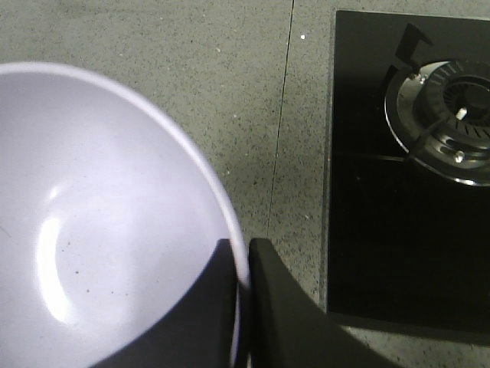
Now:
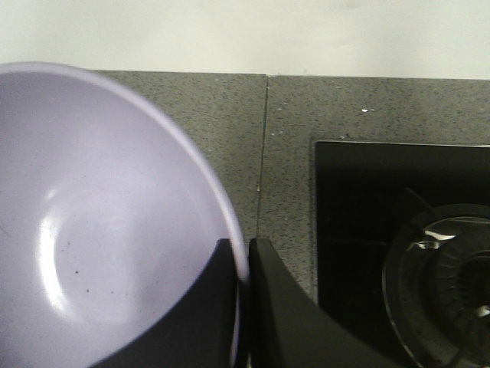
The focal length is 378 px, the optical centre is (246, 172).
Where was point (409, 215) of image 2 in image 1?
[410, 55]
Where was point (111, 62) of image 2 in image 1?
out of view
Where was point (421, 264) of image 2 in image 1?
[415, 90]
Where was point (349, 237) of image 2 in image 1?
[360, 75]
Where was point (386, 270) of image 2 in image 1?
[387, 94]
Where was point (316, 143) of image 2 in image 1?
[337, 13]
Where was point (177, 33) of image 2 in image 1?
out of view
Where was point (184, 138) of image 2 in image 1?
moved
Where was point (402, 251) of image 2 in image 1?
[401, 82]
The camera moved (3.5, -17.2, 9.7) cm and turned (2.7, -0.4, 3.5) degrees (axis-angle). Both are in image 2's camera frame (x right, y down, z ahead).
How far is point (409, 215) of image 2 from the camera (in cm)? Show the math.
Match in image 1: (410, 55)
Lens distortion: small
With the camera's turn undone = (410, 55) rotated by (-2.7, 0.4, -3.5) degrees = (404, 64)
Shift in y = 64 - 215 = -151 px
Pixels from centre = 64 - 172 = -108 px
Depth = (focal length × move down - pixels from centre × move ahead) / shift = (378 × (-17.2) - (-108) × 9.7) / (-151) = (-6501.6 - (-1047.6)) / (-151) = -5454 / (-151) = 36.1 cm
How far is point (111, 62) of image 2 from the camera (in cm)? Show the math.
Match in image 1: out of view, so can't triangulate
Depth by eye ≈ 51.4 cm
